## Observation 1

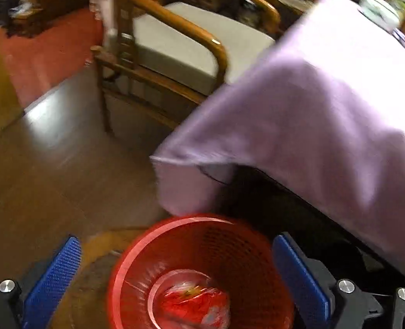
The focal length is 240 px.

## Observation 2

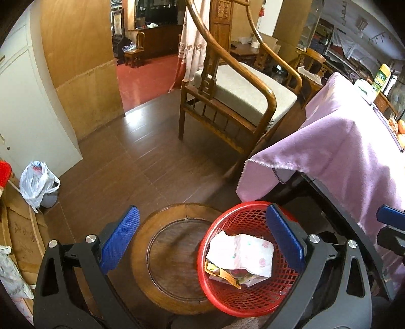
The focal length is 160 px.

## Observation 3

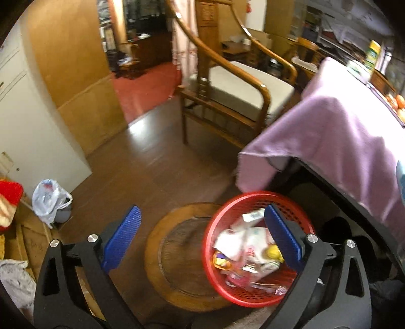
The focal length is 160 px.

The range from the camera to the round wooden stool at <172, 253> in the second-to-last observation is 334 mm.
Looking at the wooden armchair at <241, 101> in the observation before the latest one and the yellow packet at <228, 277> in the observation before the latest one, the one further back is the wooden armchair.
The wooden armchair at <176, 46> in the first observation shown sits 636 mm from the camera.
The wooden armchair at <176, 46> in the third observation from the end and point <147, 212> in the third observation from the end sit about 588 mm from each other.
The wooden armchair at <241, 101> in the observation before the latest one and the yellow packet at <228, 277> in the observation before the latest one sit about 602 mm from each other.
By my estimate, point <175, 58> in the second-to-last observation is 2455 mm from the camera.
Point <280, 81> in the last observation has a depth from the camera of 751 mm.
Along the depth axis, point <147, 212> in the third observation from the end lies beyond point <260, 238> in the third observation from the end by 587 mm.
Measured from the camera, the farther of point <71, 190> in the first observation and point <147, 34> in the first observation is point <71, 190> in the first observation.
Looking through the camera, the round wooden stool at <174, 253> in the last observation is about 348 mm away.
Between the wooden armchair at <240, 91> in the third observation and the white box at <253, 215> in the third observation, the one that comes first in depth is the white box.
